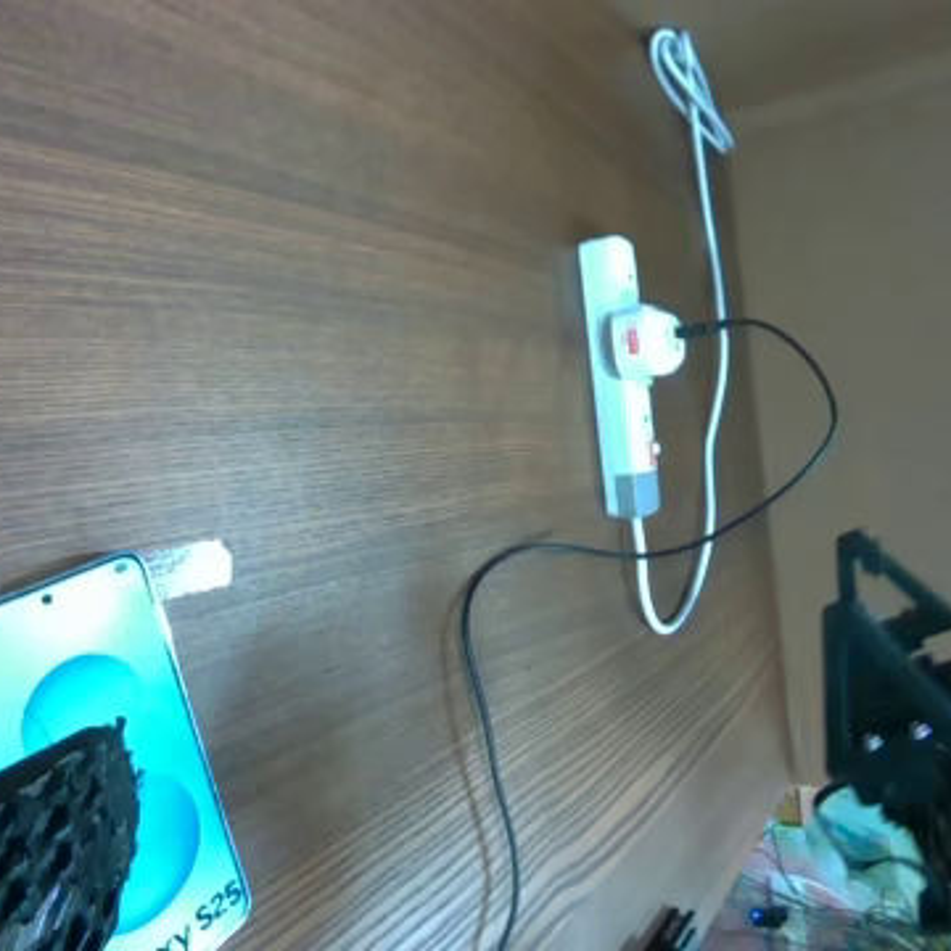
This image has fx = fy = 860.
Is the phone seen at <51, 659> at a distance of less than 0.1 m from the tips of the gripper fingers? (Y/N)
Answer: N.
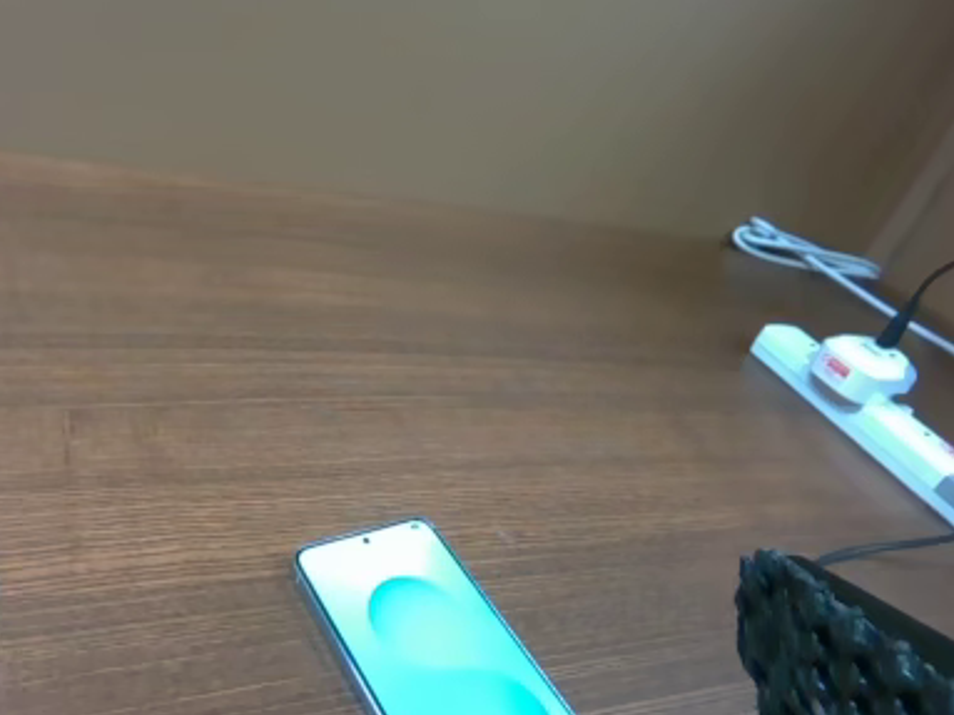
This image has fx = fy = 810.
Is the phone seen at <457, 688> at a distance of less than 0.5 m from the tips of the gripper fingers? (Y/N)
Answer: Y.
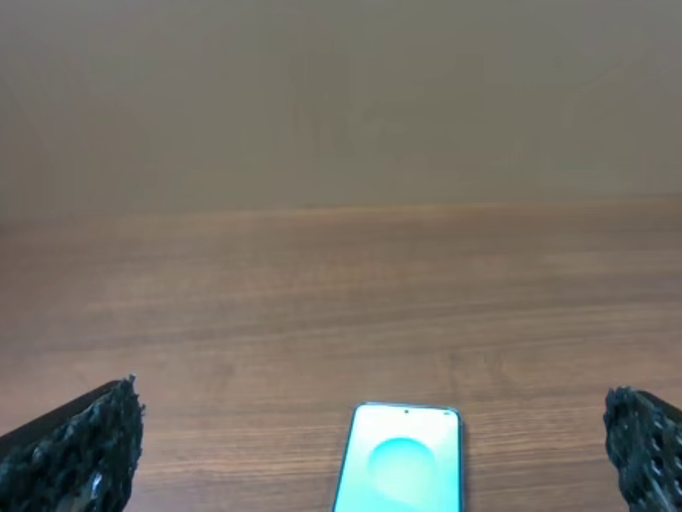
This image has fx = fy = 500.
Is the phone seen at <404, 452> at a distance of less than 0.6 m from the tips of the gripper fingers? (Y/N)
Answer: Y.
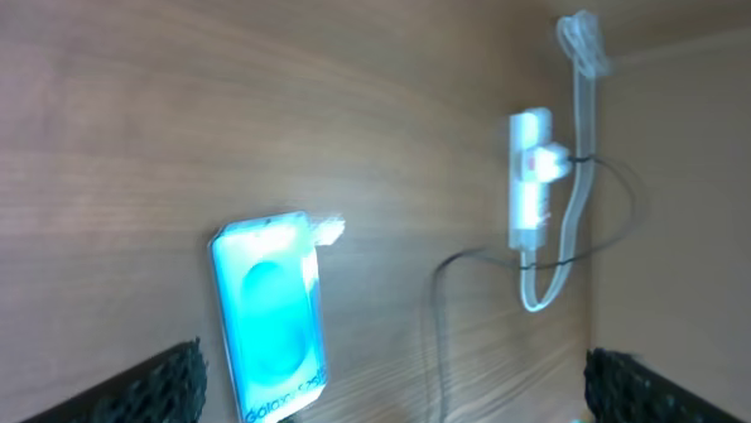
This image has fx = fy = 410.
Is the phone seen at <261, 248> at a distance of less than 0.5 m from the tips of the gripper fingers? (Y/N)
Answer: Y.
